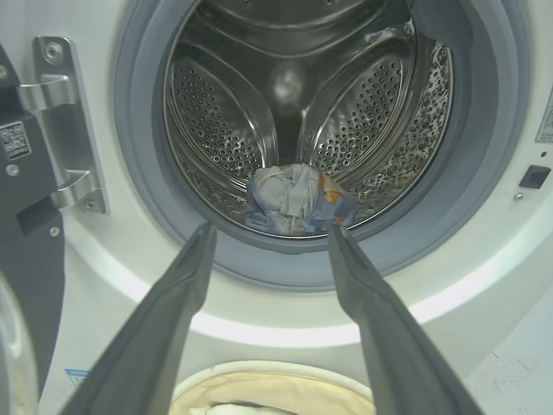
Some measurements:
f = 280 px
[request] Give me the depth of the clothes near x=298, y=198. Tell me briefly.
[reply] The depth of the clothes near x=298, y=198 is 36.3 centimeters.
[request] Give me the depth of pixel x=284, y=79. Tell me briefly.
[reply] The depth of pixel x=284, y=79 is 47.1 centimeters.
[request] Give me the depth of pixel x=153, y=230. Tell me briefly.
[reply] The depth of pixel x=153, y=230 is 23.3 centimeters.
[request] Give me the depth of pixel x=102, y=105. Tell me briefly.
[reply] The depth of pixel x=102, y=105 is 18.1 centimeters.
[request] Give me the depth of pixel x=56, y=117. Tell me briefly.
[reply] The depth of pixel x=56, y=117 is 17.4 centimeters.
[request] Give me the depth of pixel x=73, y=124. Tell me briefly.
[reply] The depth of pixel x=73, y=124 is 17.8 centimeters.
